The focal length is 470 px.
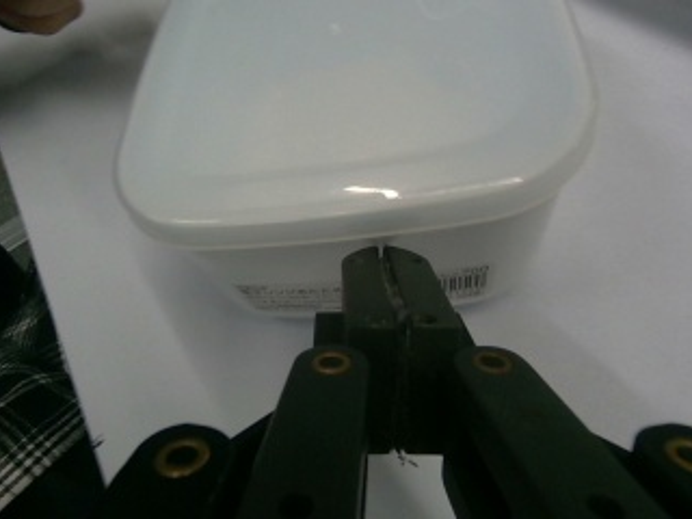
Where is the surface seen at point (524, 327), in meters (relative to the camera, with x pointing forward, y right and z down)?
(0.141, 0.053, 0.020)

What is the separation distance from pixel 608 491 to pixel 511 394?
0.057ft

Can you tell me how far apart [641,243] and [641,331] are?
3.0 centimetres

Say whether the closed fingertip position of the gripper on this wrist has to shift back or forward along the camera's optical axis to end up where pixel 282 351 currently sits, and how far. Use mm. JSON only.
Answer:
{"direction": "forward", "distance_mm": 40}

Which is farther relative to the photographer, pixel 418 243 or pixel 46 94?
pixel 46 94

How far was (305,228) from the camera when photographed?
91 millimetres

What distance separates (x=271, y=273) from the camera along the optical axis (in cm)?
11.9

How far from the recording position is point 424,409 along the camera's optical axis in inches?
2.99

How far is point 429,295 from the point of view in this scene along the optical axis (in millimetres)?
84

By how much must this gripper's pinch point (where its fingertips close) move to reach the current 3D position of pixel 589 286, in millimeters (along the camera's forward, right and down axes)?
(31, 66, 2)

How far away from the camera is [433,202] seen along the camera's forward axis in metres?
0.088

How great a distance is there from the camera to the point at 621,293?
0.141 meters

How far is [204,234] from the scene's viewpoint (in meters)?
0.093

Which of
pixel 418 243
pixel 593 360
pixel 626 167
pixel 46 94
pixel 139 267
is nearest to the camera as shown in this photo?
pixel 418 243

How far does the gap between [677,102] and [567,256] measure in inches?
3.02

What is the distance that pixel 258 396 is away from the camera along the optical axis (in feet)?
0.482

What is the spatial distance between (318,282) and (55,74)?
0.235m

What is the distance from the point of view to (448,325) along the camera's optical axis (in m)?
0.075

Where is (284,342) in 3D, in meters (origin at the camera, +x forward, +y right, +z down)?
(0.154, -0.020, 0.027)

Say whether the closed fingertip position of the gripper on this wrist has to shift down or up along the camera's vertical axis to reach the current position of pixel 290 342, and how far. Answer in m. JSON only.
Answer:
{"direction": "down", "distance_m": 0.021}

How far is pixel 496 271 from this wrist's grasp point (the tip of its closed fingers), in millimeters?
37

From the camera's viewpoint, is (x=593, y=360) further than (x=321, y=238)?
Yes

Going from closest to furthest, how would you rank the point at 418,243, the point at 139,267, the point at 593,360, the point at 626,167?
the point at 418,243 → the point at 593,360 → the point at 626,167 → the point at 139,267

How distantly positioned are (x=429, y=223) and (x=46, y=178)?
0.204m

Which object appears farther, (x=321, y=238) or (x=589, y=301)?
(x=589, y=301)

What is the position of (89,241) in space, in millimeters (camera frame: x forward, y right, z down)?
(193, -106, -8)

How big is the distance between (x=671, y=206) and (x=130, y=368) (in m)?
0.187
